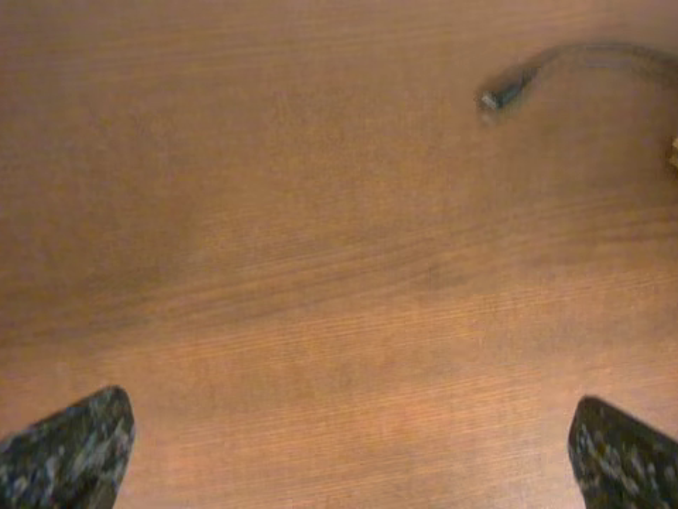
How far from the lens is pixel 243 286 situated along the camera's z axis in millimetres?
276

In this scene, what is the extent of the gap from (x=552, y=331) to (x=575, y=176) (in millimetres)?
103

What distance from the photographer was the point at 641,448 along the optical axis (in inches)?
2.84

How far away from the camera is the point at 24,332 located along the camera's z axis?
10.72 inches

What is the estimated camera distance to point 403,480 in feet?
0.797

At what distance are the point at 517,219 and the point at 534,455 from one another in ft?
0.449

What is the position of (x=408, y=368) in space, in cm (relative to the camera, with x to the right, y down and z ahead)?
(4.0, 6.5, 25.9)

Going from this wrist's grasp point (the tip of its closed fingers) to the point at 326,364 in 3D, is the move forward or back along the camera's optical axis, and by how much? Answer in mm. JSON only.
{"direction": "forward", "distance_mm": 166}

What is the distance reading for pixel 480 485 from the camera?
0.240m

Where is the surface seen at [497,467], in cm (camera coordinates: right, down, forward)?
(8.6, 11.5, 24.3)

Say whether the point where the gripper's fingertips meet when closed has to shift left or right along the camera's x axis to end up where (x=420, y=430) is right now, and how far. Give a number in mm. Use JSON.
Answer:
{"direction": "right", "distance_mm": 41}

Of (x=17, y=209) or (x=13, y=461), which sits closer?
(x=13, y=461)

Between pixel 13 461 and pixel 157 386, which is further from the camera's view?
pixel 157 386

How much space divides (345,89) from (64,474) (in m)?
0.283

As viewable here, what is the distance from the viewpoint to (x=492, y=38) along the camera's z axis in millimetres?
321

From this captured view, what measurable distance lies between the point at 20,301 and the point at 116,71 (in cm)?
16.4

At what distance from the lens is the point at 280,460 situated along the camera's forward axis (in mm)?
248

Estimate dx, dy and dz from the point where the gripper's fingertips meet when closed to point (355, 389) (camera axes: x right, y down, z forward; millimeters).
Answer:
(6, 42, 162)

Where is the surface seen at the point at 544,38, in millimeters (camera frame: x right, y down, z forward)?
(147, -154, 320)

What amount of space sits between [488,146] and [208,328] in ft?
0.686

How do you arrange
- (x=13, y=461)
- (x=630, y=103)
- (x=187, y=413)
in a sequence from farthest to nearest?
1. (x=630, y=103)
2. (x=187, y=413)
3. (x=13, y=461)

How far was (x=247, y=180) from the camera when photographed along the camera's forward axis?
0.295 m

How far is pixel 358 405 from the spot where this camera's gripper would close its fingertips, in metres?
0.167

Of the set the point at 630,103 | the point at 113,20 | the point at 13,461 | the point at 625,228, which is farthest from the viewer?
the point at 113,20

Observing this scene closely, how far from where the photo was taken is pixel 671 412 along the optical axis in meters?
0.247

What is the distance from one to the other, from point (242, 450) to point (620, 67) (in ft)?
1.153
